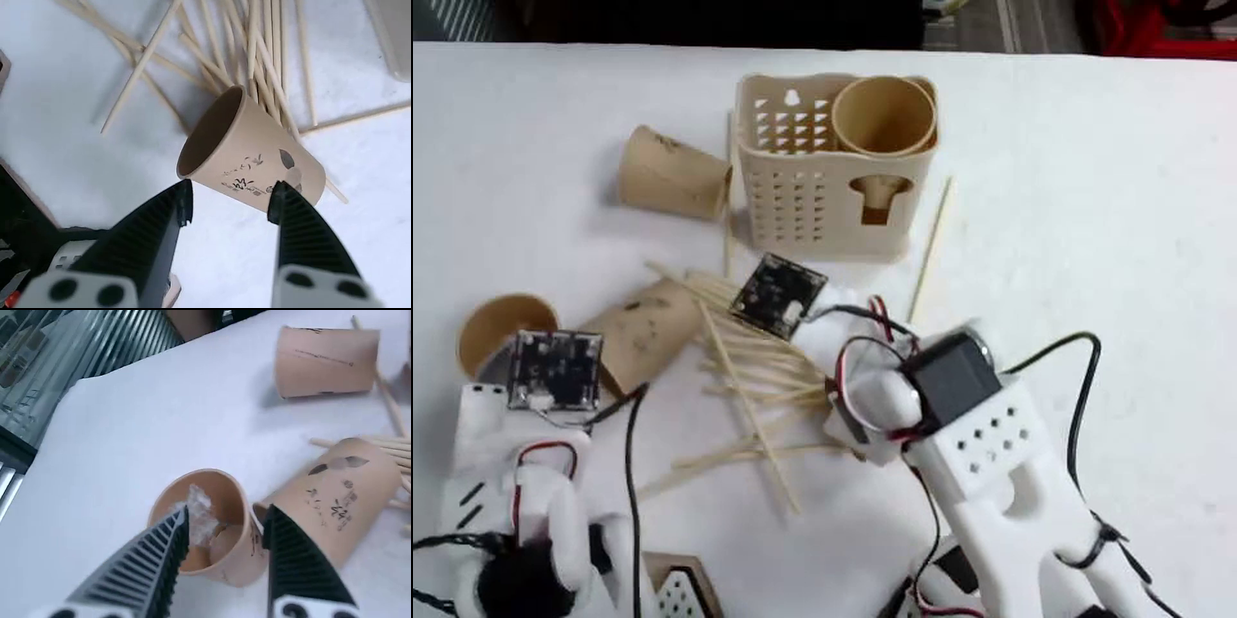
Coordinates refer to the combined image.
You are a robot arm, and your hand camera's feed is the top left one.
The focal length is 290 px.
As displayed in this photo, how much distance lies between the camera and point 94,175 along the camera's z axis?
0.779ft

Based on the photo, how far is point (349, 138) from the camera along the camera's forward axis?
252 mm

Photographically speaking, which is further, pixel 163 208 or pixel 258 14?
pixel 258 14

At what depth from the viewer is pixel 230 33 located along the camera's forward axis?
0.714ft

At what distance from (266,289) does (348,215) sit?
0.343 ft

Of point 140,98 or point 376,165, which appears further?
point 376,165

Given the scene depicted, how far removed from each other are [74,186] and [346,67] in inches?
9.46

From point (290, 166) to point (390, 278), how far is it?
0.691 ft

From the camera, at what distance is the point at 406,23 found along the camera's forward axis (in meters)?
0.190

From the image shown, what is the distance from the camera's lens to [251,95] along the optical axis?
0.763 ft

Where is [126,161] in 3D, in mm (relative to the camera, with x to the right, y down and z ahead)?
(-62, 9, 237)

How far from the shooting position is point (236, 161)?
0.163 m

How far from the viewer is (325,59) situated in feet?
0.767

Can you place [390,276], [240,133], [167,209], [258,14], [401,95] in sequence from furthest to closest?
[390,276]
[401,95]
[258,14]
[240,133]
[167,209]

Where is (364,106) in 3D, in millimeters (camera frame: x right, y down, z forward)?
(137, -36, 247)

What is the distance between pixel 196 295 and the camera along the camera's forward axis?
0.275 meters

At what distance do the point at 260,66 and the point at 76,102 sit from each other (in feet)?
0.472
